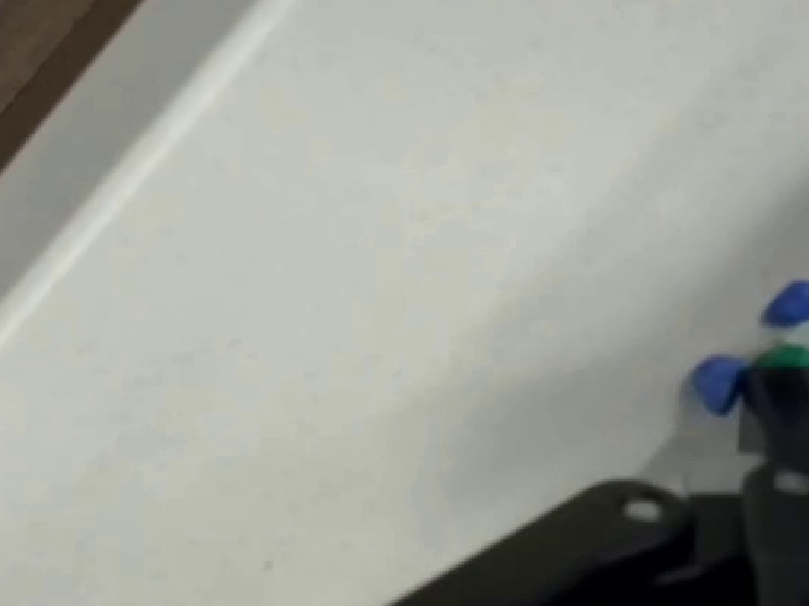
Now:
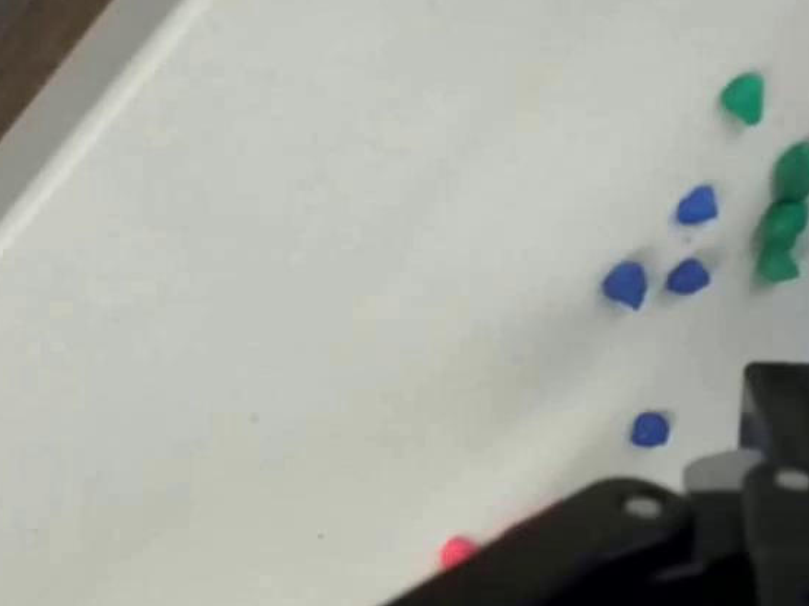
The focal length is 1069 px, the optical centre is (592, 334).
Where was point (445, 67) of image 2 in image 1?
[510, 158]
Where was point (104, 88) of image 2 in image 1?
[83, 193]
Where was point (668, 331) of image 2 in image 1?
hidden
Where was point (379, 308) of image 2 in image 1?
[419, 435]
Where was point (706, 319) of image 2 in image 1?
hidden
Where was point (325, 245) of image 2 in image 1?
[358, 368]
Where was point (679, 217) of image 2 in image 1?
[772, 316]
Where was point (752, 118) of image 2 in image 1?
out of view
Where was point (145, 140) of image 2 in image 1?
[136, 258]
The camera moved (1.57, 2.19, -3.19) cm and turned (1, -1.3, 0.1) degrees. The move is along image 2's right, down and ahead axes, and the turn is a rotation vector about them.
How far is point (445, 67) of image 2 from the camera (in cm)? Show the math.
In image 1: (510, 158)
Lens distortion: small
Without the rotation = (510, 158) rotated by (-1, 1.3, -0.1) degrees = (534, 177)
Shift in y = 177 − 67 = 110 px
Pixels from centre = 177 − 334 = -157 px
Depth = (focal length × move down − pixels from centre × move ahead) / shift = (1069 × 2.19 − (-157) × (-3.19)) / 110 = (2341.11 − 500.83) / 110 = 1840.28 / 110 = 16.7 cm
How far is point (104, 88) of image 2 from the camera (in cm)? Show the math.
In image 1: (83, 193)
Lens distortion: small
Without the rotation = (83, 193) rotated by (-1, 1.3, -0.1) degrees = (113, 214)
Shift in y = 214 − 88 = 126 px
Pixels from centre = 214 − 334 = -120 px
Depth = (focal length × move down − pixels from centre × move ahead) / shift = (1069 × 2.19 − (-120) × (-3.19)) / 126 = (2341.11 − 382.8) / 126 = 1958.31 / 126 = 15.5 cm
